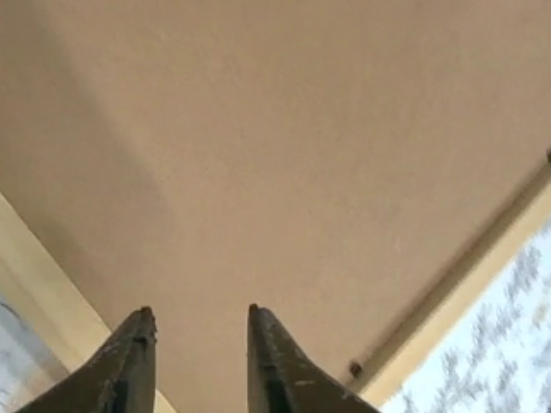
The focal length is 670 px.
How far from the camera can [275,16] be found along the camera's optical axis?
194 millimetres

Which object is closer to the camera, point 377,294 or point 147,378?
point 147,378

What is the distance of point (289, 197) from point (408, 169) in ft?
0.182

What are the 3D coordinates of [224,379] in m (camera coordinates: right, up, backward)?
(-0.017, -0.056, -0.214)

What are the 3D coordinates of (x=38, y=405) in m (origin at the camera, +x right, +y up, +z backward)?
(-0.032, -0.027, -0.087)

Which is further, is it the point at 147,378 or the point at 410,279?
the point at 410,279

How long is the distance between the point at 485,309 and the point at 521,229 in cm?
4.7

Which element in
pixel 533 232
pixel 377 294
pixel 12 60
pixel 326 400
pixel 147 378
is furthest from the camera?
pixel 533 232

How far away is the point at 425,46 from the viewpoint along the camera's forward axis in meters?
0.238

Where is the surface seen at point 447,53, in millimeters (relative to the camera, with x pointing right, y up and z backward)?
(60, 54, -246)

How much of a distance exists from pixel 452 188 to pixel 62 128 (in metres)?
0.161

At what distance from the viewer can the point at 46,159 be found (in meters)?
0.159

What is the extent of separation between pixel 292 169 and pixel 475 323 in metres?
0.150

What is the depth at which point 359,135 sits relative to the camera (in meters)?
0.227

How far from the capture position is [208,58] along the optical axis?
0.183m

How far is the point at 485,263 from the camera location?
0.282 meters

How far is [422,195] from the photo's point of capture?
0.839 ft

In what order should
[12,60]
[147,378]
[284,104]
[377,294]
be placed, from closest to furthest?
[147,378] < [12,60] < [284,104] < [377,294]

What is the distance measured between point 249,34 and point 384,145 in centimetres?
7.0

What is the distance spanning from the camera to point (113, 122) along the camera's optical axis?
0.169 meters

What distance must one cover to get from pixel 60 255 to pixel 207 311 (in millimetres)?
53

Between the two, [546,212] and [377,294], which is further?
[546,212]

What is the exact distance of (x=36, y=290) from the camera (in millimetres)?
159
